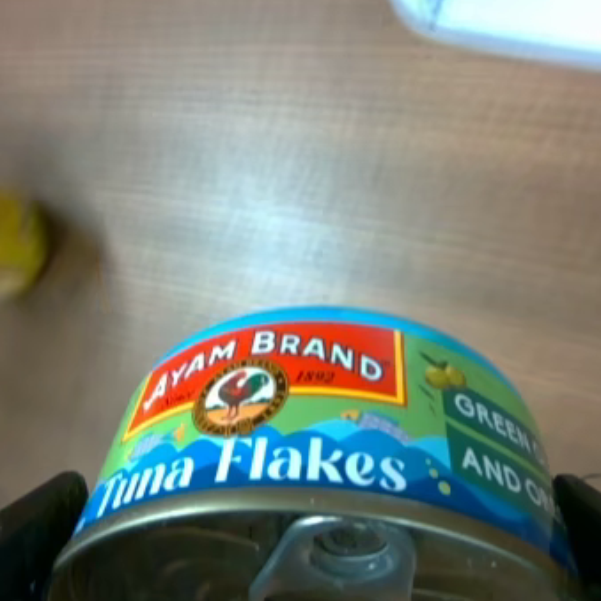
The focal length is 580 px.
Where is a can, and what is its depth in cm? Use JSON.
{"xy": [325, 481], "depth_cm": 6.2}
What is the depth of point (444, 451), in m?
0.068
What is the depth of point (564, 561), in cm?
7.1
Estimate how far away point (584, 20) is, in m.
0.171
